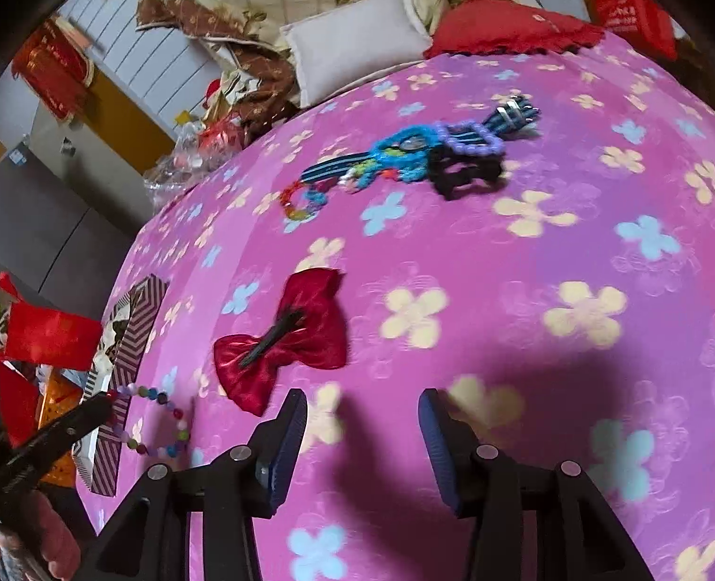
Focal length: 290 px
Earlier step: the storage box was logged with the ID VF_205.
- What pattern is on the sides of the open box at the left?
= The box has dark and light diagonal stripes.
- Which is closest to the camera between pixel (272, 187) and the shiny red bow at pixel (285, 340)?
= shiny red bow at pixel (285, 340)
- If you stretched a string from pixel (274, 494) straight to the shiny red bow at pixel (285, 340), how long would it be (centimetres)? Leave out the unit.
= 11.1
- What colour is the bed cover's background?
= Pink and purple
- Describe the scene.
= A black two-fingered gripper is over a bed with a floral cover, where a bow-shaped hair accessory and a group of hair ties and bands are lying. Another gripper at the left holds a beaded bracelet near an open box. Pillows and other household items are in the background.
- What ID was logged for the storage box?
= VF_205
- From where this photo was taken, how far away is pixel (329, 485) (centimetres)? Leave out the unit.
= 11.9
